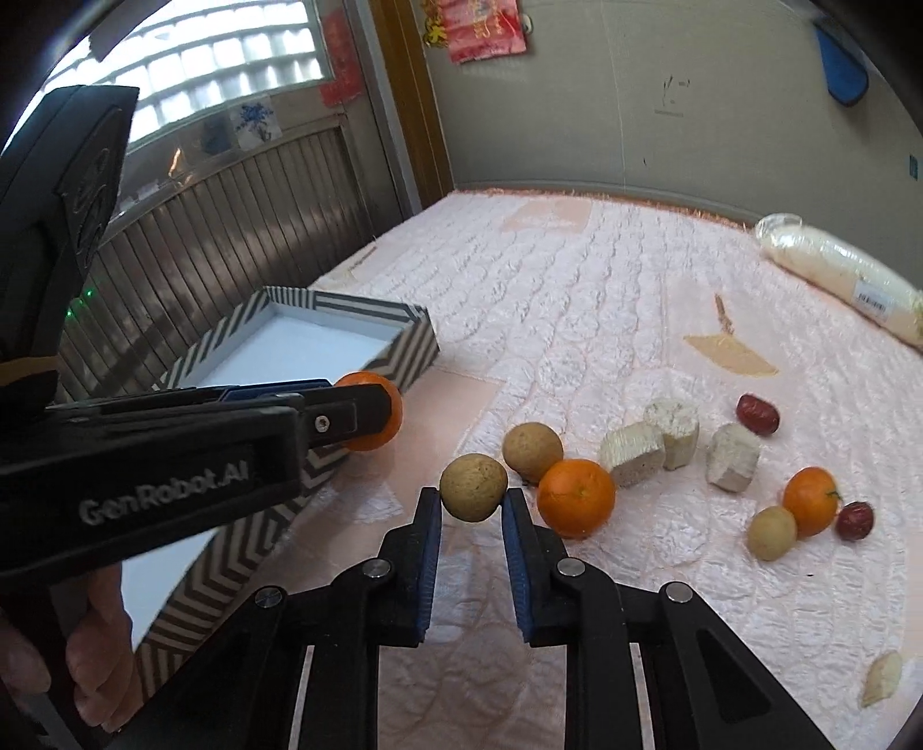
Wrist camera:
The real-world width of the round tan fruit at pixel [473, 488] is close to 2 cm.
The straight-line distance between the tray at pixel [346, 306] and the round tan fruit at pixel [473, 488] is 20 cm.
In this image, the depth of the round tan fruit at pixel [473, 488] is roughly 12 cm.
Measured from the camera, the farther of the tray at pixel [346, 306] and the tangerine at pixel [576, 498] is the tray.
